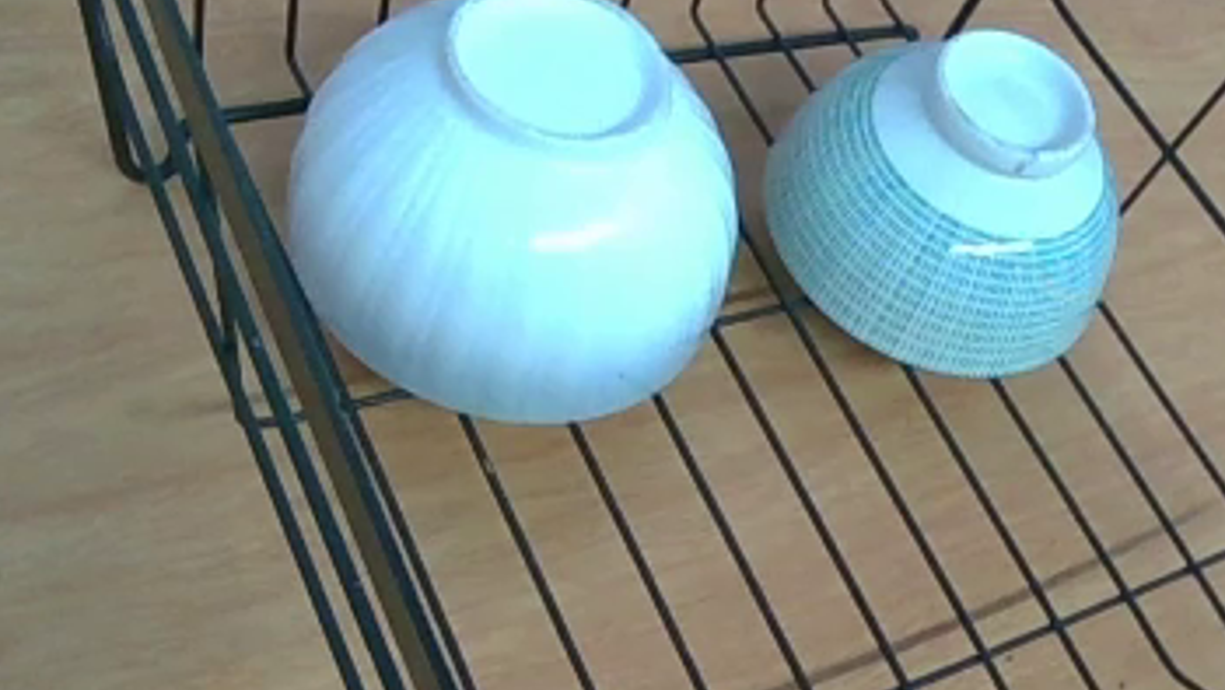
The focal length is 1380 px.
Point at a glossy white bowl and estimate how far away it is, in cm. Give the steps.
Pixel: (512, 180)
Edge pixels: (292, 201), (733, 201)
Size in pixels = 733 - 292 = 441 px
True size ≈ 10.9 cm
Depth = focal length × true size / size in pixels = 1380 × 10.9 / 441 = 34.1 cm
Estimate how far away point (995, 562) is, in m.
0.403
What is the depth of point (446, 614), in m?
0.342
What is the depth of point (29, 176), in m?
0.367
